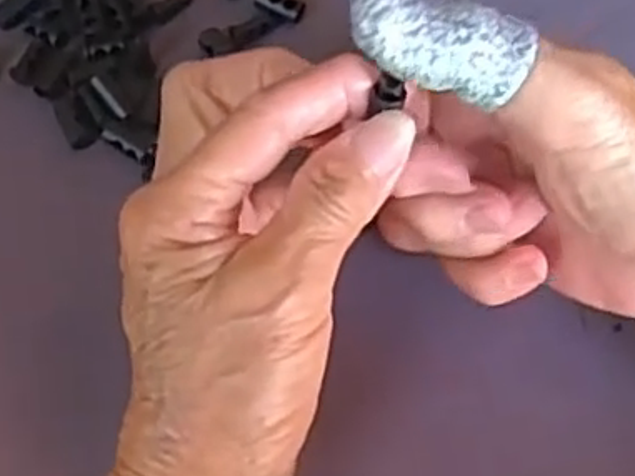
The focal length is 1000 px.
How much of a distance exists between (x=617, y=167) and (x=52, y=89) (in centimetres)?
20.0

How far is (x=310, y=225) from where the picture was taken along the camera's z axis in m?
0.252

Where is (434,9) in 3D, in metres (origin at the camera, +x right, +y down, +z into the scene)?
(0.028, -0.054, 0.236)

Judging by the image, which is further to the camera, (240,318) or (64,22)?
(64,22)

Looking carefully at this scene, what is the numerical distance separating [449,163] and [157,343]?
9.3 cm

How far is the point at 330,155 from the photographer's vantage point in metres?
0.262

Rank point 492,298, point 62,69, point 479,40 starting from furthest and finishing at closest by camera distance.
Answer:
point 62,69, point 492,298, point 479,40

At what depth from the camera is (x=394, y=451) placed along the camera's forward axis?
0.311 m

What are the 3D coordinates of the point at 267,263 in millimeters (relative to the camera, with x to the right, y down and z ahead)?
(-13, 6, 249)

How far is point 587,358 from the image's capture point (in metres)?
0.318

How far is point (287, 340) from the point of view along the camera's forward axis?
247 millimetres

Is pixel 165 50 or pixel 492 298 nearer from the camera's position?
pixel 492 298

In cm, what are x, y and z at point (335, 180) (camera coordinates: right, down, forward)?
(0.5, -1.5, 25.7)

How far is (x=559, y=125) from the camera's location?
24.0cm

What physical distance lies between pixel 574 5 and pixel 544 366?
137 millimetres

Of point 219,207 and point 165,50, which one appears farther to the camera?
point 165,50

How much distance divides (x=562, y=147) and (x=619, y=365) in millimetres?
102

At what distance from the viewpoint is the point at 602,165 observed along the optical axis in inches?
9.59

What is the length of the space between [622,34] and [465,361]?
0.454 feet

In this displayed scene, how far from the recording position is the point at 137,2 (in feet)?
1.190

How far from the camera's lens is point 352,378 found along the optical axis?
12.34 inches

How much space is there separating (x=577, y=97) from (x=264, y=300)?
0.089 meters

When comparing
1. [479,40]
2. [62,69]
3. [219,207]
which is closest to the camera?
[479,40]
